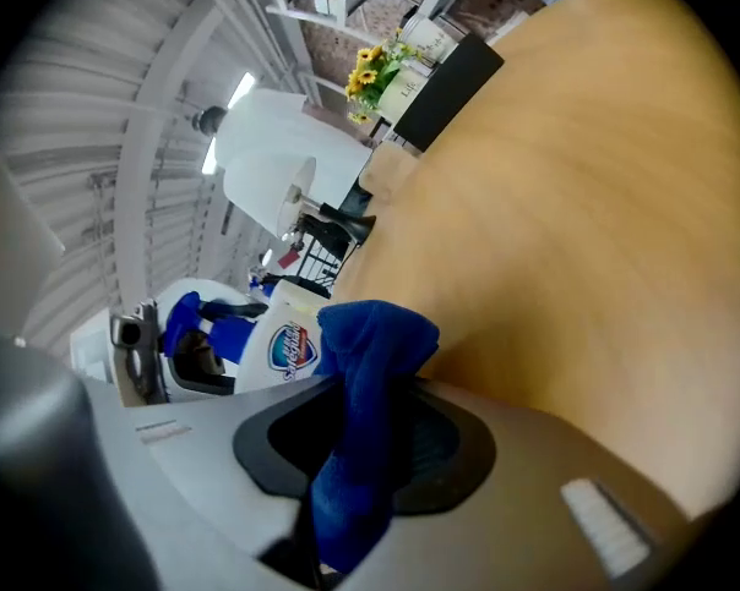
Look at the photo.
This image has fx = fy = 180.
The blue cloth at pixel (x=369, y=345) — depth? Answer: The blue cloth at pixel (x=369, y=345) has a depth from the camera of 9.6 centimetres.
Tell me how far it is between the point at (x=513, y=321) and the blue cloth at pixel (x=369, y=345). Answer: Going straight from the point at (x=513, y=321) to the blue cloth at pixel (x=369, y=345) covers 7.7 centimetres.
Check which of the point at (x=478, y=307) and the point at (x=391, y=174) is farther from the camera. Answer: Comparing the point at (x=391, y=174) and the point at (x=478, y=307), the more distant object is the point at (x=391, y=174).
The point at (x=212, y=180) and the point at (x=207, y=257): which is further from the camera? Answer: Of the point at (x=212, y=180) and the point at (x=207, y=257), the more remote from the camera is the point at (x=207, y=257).
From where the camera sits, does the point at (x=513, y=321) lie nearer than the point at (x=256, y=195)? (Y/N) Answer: Y
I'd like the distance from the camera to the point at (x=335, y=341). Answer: From the viewpoint of this photo, the point at (x=335, y=341) is 9.9 centimetres away.
